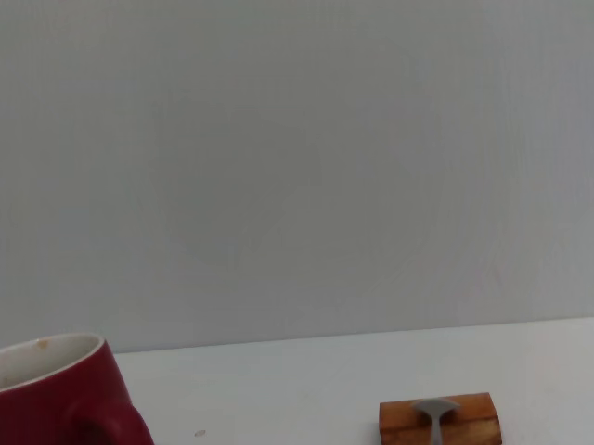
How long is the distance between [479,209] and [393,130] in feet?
0.300

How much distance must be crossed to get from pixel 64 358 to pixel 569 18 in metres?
0.393

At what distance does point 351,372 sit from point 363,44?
0.247 metres

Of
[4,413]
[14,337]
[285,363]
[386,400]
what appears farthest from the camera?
[14,337]

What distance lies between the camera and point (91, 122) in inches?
19.33

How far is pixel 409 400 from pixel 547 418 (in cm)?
8.1

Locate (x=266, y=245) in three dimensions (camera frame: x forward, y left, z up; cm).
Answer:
(48.6, 3.2, -1.9)

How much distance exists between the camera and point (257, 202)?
0.478 metres

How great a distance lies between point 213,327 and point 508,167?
0.290 m

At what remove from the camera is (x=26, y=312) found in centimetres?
56.0

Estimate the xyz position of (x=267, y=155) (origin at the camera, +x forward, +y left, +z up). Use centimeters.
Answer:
(46.6, 2.9, 5.7)

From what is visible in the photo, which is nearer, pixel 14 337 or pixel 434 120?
pixel 434 120

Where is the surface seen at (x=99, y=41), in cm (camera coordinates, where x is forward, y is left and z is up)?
(47.1, 16.9, 15.2)

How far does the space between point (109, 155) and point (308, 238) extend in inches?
7.49

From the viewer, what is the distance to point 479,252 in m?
0.452

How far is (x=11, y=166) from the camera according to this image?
20.40 inches

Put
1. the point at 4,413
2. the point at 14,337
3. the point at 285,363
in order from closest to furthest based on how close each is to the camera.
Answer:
the point at 4,413
the point at 285,363
the point at 14,337

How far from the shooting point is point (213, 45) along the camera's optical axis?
453 millimetres

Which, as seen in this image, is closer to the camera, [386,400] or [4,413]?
[4,413]

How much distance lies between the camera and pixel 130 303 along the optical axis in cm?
53.1

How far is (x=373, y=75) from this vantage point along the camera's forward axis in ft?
1.422

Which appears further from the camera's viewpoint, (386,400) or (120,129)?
(120,129)

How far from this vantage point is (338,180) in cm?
45.9
